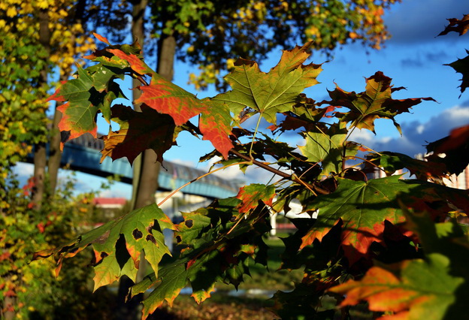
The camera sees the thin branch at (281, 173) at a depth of 74cm.
